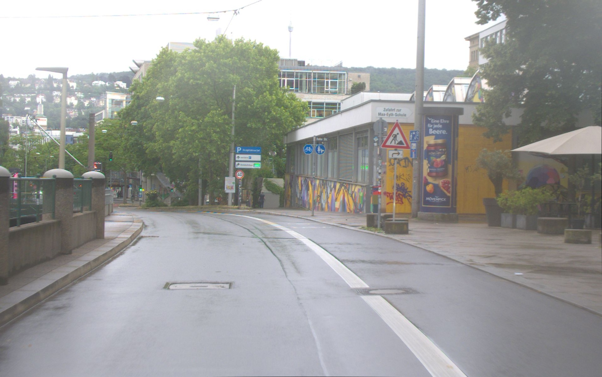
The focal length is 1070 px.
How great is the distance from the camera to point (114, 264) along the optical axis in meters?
18.8

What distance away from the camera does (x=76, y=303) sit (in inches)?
493

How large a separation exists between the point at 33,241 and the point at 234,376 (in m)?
7.38

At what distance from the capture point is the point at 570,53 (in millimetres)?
39277

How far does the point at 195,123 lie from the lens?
79.2 m

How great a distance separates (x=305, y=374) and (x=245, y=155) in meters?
65.1

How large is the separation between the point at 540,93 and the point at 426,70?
449 cm

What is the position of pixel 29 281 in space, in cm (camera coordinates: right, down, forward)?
(-341, 121, 1362)

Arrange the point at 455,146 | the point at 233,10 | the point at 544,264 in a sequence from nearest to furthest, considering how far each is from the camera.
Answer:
the point at 544,264 → the point at 455,146 → the point at 233,10

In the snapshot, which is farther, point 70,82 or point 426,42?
point 426,42

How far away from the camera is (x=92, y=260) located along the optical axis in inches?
656

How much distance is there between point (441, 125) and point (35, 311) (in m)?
28.8

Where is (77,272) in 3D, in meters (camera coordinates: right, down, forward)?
(-3.06, 1.20, 14.83)

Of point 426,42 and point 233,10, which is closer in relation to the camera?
point 426,42

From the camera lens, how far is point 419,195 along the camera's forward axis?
143 feet

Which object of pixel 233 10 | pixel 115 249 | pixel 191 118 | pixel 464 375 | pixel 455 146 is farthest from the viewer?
pixel 191 118

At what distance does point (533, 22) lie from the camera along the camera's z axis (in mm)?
38575

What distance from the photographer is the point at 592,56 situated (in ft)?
125

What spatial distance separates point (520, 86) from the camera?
126 feet

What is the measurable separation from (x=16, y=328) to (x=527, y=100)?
31.5 m

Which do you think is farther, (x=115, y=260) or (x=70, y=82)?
(x=70, y=82)

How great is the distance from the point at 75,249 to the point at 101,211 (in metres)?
4.58

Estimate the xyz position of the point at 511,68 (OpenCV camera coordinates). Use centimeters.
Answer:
(763, -413, 3850)
